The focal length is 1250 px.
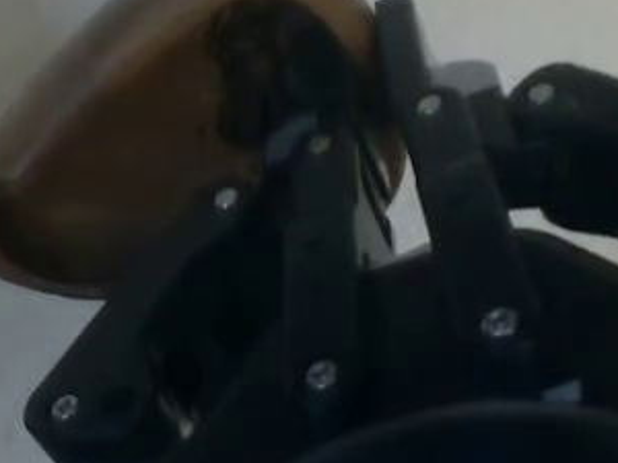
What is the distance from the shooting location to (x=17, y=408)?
52.1 centimetres

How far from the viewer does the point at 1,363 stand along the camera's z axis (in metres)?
0.506

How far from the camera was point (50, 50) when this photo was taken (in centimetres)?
42.9

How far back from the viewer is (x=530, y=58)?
0.454m

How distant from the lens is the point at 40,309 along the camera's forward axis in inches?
19.37

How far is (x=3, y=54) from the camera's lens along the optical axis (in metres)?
0.427

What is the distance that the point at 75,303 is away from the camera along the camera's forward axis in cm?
49.3
